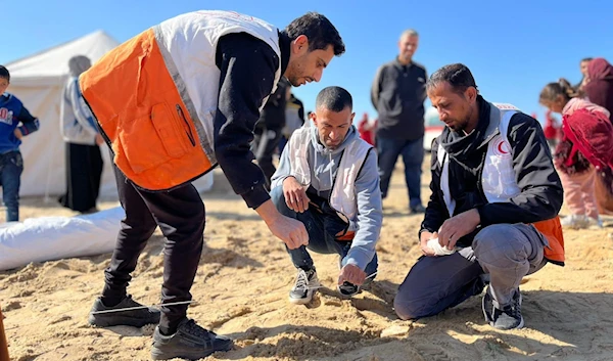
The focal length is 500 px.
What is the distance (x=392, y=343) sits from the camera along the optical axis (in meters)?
2.15

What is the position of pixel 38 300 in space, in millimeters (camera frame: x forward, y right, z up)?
(3008, -1606, -716)

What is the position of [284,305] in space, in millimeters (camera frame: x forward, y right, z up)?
(2701, -118, -670)

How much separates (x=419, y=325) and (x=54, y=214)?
16.8 feet

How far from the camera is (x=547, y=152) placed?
2.24 m

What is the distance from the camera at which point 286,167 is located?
9.75ft

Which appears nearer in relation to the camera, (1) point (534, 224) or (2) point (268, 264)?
(1) point (534, 224)

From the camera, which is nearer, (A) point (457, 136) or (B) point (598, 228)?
(A) point (457, 136)

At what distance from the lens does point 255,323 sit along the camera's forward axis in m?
2.49

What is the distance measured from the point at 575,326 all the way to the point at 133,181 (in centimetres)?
208

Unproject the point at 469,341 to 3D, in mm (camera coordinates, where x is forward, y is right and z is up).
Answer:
(2182, 708, -697)

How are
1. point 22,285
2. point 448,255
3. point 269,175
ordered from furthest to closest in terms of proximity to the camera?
point 269,175
point 22,285
point 448,255

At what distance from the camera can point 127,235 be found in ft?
7.82

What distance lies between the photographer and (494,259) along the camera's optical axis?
2.21m

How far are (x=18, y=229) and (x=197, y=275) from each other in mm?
1353

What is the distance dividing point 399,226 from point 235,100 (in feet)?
11.4

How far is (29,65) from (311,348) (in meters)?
7.56

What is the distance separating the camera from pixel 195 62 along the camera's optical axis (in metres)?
1.88

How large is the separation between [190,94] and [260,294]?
149 cm

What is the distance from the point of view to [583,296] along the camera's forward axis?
2717 millimetres

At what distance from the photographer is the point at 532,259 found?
2.29 meters

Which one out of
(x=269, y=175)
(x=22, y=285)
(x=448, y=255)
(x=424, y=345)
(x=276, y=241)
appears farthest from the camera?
(x=269, y=175)

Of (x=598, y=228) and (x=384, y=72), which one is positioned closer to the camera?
(x=598, y=228)
